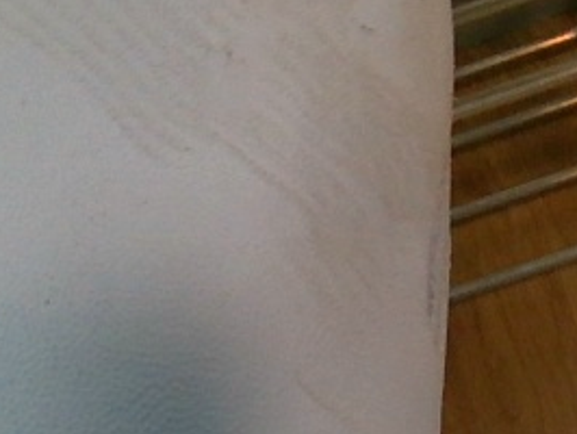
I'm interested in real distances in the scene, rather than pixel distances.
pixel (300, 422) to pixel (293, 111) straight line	26 mm
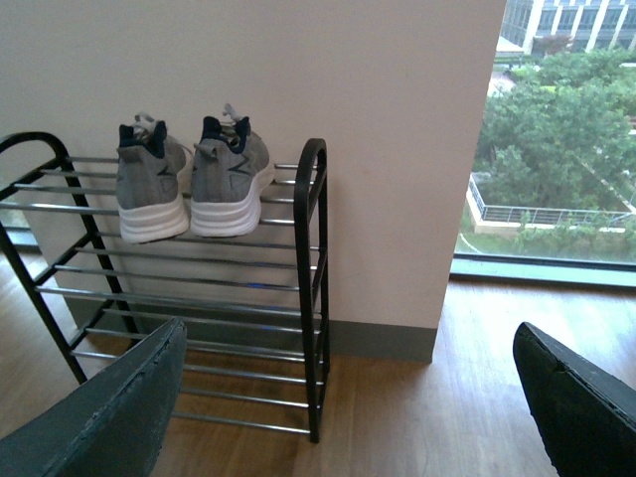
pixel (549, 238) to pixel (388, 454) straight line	763 mm
